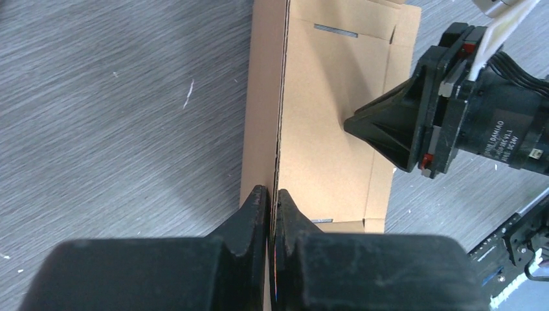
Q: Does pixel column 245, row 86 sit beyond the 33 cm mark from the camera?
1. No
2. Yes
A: 1. No
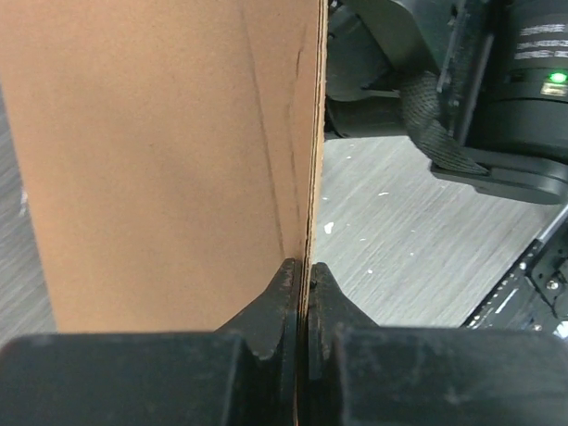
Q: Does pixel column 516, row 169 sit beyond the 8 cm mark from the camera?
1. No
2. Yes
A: 2. Yes
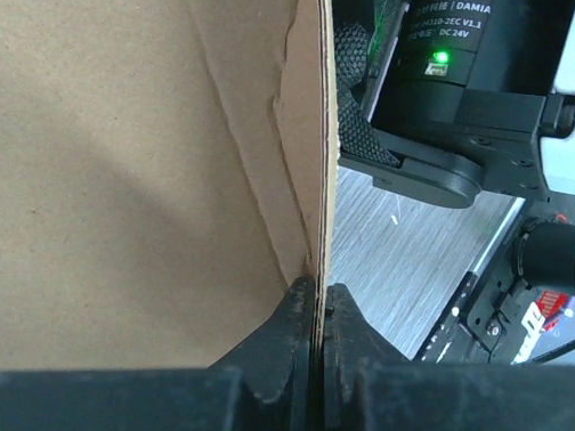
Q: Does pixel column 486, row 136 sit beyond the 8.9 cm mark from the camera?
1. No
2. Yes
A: 2. Yes
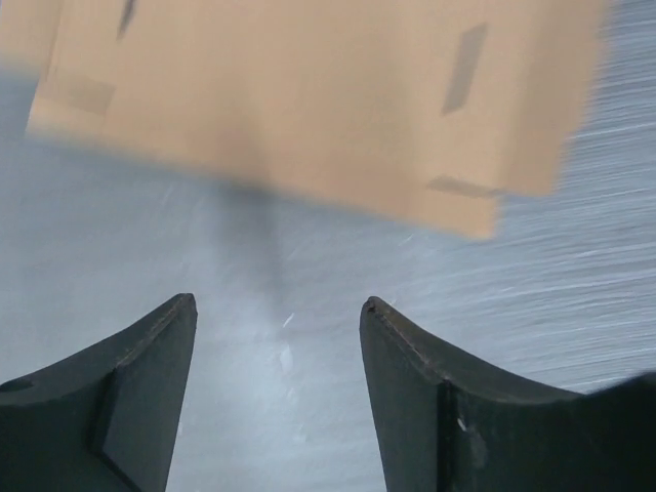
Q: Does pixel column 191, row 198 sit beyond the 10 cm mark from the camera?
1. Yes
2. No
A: 1. Yes
